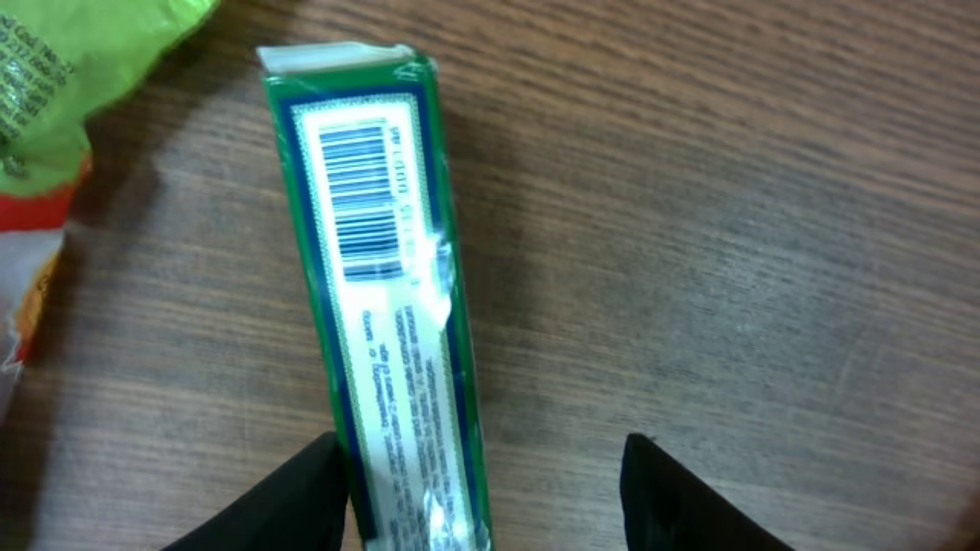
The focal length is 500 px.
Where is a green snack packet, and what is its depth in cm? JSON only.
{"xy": [352, 91], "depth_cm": 6.8}
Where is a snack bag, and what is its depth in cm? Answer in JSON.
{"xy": [83, 46], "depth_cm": 7.8}
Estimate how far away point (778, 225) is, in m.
0.12
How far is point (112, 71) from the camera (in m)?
0.08
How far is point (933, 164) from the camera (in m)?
0.12
